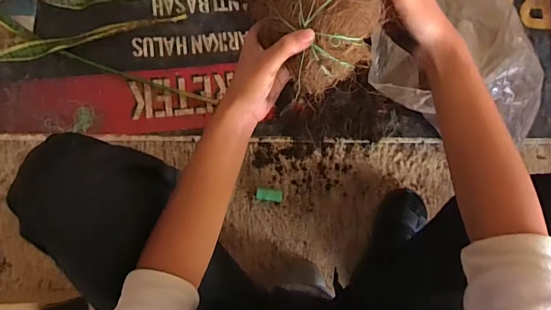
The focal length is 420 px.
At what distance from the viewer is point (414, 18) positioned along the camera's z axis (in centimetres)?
39.1

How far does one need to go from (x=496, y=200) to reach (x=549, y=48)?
71.9cm

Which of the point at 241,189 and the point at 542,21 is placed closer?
the point at 241,189

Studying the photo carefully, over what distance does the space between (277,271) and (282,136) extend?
267 mm

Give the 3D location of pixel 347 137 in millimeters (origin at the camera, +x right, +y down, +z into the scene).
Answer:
(147, -36, 845)

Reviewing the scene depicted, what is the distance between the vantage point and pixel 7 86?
32.08 inches

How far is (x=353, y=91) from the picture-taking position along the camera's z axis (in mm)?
821

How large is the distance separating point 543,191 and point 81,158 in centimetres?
49.3

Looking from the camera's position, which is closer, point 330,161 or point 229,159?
point 229,159

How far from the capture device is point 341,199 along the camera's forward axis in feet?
2.729

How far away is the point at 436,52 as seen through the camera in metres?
0.402

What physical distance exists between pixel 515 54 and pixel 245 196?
0.525 meters

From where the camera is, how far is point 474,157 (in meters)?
0.392

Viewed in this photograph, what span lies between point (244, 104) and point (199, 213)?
0.397 ft

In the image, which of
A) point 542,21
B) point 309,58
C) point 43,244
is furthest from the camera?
point 542,21

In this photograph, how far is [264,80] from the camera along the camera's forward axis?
0.385m

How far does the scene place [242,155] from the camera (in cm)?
43.3

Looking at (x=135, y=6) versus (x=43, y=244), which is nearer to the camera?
(x=43, y=244)

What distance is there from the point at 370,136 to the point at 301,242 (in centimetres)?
25.2

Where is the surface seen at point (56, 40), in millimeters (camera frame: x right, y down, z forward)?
(-431, -224, 817)

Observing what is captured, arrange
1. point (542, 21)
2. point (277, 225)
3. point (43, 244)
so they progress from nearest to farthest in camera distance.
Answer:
1. point (43, 244)
2. point (277, 225)
3. point (542, 21)

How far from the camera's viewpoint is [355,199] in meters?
0.833

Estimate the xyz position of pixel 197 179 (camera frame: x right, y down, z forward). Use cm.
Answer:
(-7.8, 2.5, 41.5)
